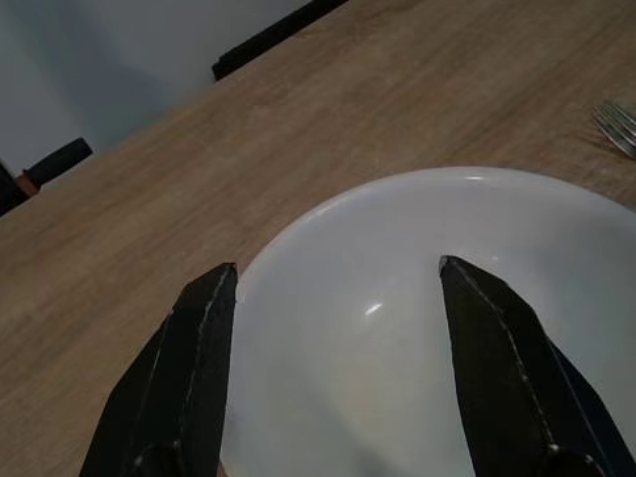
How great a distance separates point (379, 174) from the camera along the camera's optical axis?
297 mm

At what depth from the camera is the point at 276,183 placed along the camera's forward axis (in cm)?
31.3

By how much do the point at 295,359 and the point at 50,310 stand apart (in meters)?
0.16

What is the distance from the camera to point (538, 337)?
0.260 ft

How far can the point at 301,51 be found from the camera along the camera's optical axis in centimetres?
42.7

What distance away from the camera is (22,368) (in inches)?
10.04

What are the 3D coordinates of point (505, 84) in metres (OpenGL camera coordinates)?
(0.115, 0.095, -0.327)

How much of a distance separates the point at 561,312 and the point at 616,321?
0.02 meters

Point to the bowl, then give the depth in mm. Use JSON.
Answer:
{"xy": [380, 355], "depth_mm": 208}

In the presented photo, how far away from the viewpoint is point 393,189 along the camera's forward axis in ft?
0.71

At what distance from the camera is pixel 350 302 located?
0.706ft

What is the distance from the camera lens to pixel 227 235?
290mm

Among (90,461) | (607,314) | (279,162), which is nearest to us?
(90,461)

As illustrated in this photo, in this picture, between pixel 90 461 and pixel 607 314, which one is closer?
pixel 90 461

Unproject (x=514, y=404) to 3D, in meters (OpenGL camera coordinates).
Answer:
(0.027, -0.023, -0.076)

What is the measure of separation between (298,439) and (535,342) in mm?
114

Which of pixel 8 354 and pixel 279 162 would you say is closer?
pixel 8 354

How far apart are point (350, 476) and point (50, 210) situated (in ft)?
0.90
